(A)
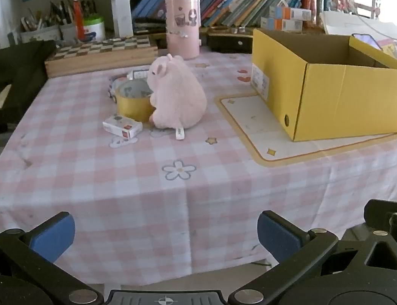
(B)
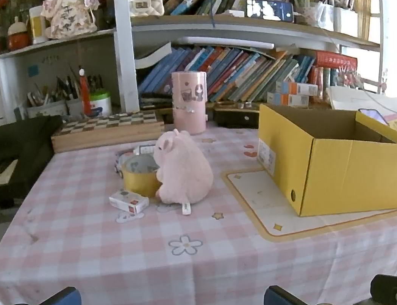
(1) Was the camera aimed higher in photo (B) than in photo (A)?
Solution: yes
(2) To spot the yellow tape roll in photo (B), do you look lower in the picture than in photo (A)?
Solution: yes
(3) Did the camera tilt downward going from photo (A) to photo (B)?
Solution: no
